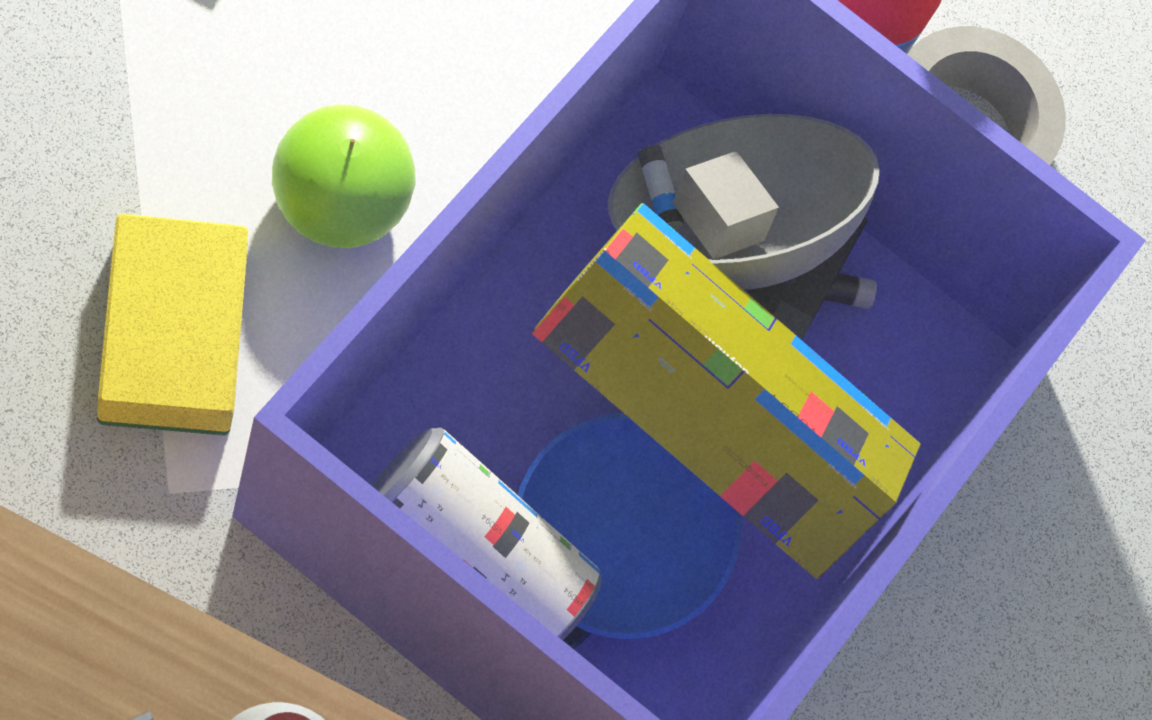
| the can at <490, 529> depth from viewpoint | 132 centimetres |
| camera-to-sponge at <173, 325> distance | 142 centimetres |
| camera range to the battery at <660, 185> | 147 centimetres |
| the block at <724, 204> camera depth | 143 centimetres |
| the spot at pixel <880, 30> camera depth | 147 centimetres |
| depth reading for the spot at pixel <628, 406> | 135 centimetres |
| the spot at pixel <331, 526> distance to camera | 133 centimetres |
